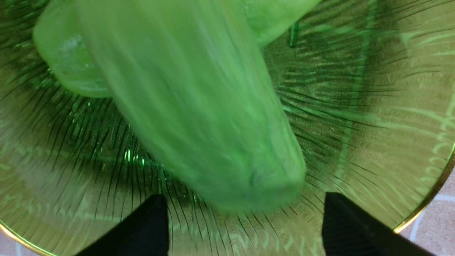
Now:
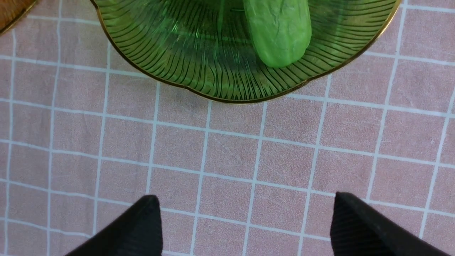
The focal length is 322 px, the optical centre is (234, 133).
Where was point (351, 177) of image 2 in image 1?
out of view
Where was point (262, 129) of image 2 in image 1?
out of view
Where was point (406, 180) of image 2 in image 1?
out of view
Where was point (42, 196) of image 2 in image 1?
out of view
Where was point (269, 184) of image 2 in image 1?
out of view
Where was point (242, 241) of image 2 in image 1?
out of view
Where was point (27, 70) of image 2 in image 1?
out of view
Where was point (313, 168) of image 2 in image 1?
out of view
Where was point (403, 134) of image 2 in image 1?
out of view
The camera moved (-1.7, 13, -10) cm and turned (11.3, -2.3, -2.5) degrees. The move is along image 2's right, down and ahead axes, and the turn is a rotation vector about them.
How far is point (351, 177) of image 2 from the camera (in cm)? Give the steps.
In image 1: out of view, so can't triangulate
Depth ≈ 27.3 cm
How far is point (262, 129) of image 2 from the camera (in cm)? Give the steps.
In image 1: out of view, so can't triangulate
Depth ≈ 27.8 cm
